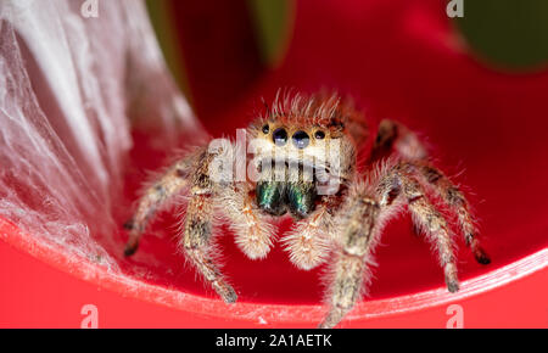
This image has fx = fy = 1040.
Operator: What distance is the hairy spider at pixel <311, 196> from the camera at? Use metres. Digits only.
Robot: 0.045
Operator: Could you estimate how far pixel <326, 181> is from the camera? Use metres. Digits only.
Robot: 0.045
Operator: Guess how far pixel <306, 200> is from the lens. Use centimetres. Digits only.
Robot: 4.5
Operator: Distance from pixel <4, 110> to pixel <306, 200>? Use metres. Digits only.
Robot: 0.013
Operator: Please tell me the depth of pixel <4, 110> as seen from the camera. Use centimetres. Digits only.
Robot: 4.1
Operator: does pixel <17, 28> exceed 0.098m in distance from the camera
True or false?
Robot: false
